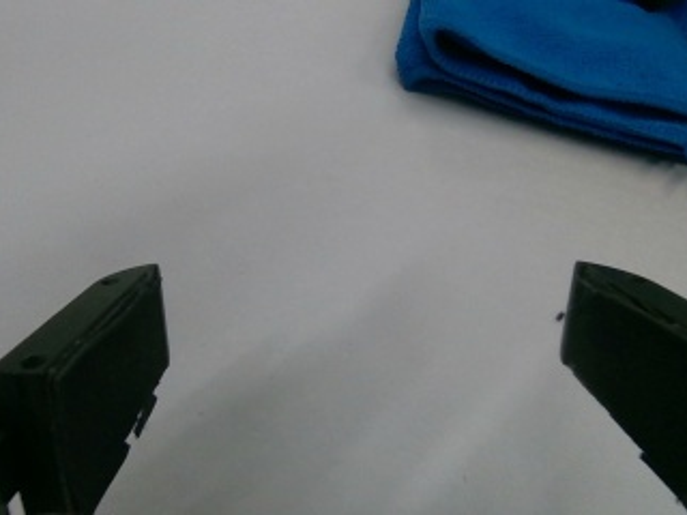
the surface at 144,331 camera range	8 centimeters
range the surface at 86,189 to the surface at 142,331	10 centimeters
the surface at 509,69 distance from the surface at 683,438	18 centimeters
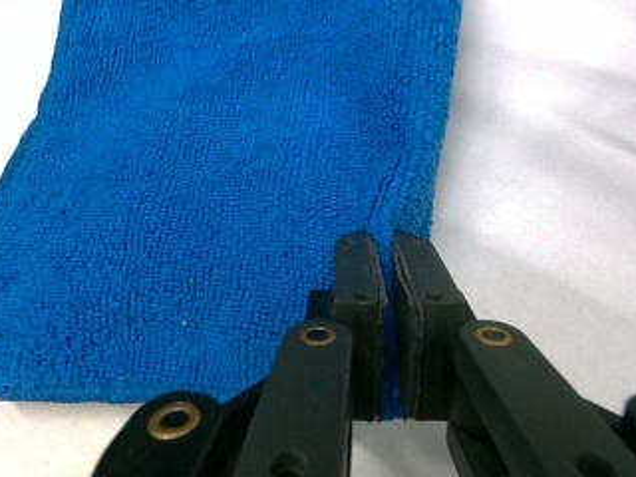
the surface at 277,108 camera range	12 centimeters
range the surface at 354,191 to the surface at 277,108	4 centimeters
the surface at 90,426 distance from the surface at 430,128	12 centimeters
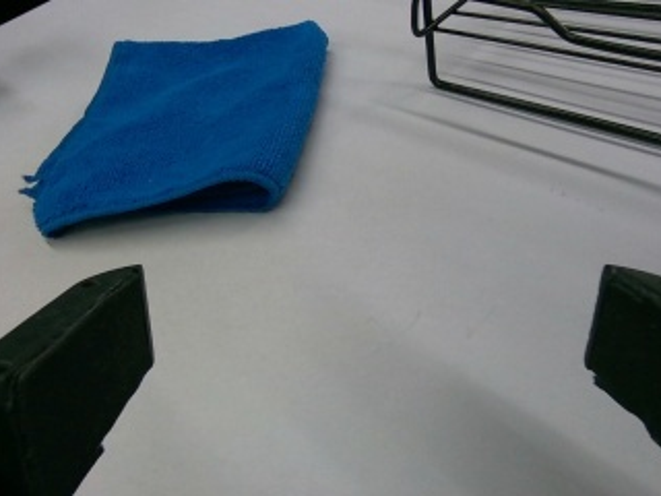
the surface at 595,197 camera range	18 centimeters
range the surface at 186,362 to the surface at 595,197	17 centimeters
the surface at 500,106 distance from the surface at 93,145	22 centimeters
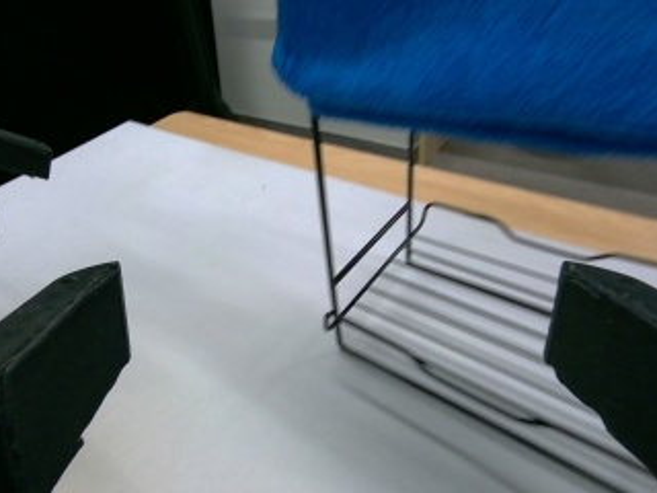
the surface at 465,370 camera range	30 centimeters
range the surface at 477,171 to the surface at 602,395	164 centimeters
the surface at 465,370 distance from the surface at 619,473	9 centimeters
